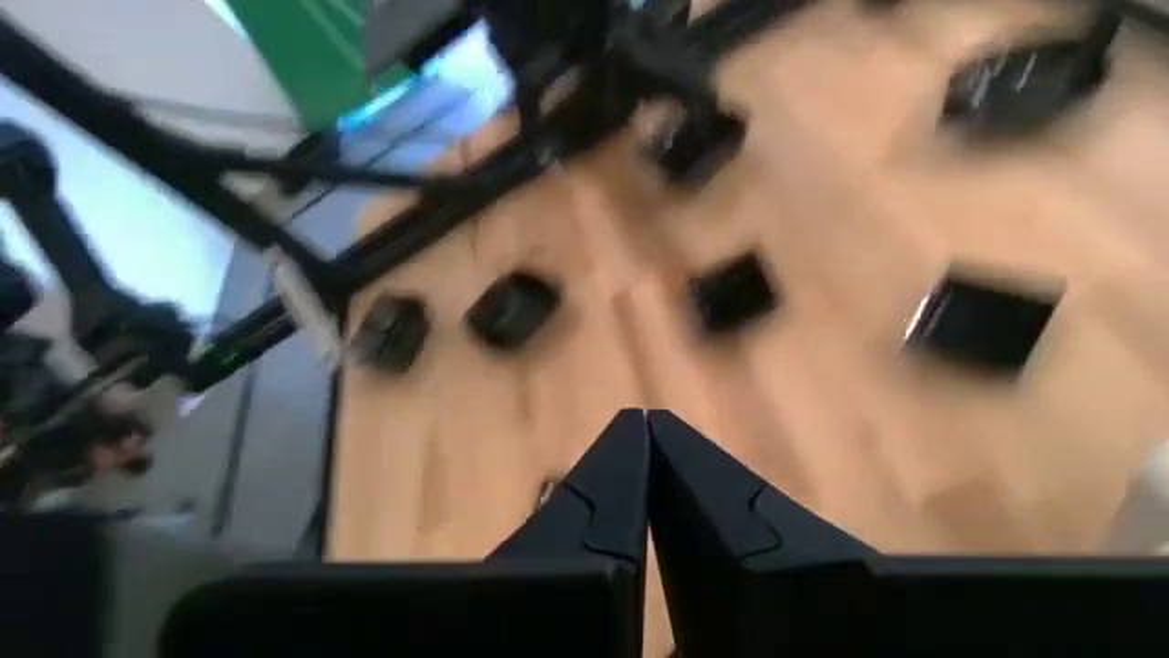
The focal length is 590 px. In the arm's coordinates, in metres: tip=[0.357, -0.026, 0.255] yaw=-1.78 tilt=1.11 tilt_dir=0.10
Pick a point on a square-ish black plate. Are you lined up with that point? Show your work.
Square-ish black plate: at (979, 320)
Spot straight below the gripper: (896, 648)
Error right in the image ≈ 0.094 m
Error up in the image ≈ 0.160 m
Image right, in the arm's axes = (cos(yaw), sin(yaw)) = (cos(-1.78), sin(-1.78)) = (-0.208, -0.978)
Image up, in the arm's axes = (-sin(yaw), cos(yaw)) = (0.978, -0.208)
Move = error right × image right + error up × image up = 0.094 × (-0.208, -0.978) + 0.160 × (0.978, -0.208) = (0.137, -0.125) m
Target = tip + move = (0.357, -0.026) + (0.137, -0.125) = (0.494, -0.151) m
Distance to move = √(0.137² + (-0.125)²) = 0.185 m
Lined up (within 0.02 m)? 0.185 ≥ 0.02, so no
